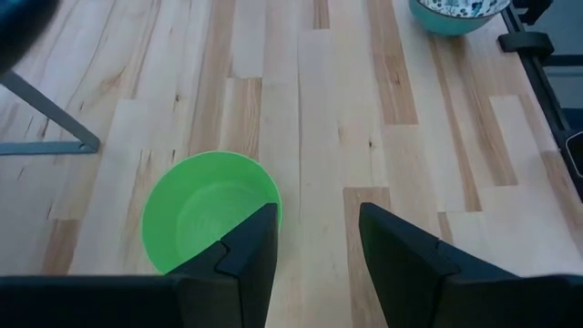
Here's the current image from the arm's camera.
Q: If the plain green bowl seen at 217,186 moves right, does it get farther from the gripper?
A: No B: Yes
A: A
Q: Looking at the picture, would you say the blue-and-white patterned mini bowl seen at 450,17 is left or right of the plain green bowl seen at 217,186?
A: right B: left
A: A
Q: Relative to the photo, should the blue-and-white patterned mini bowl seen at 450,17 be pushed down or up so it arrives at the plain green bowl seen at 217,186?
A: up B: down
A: B
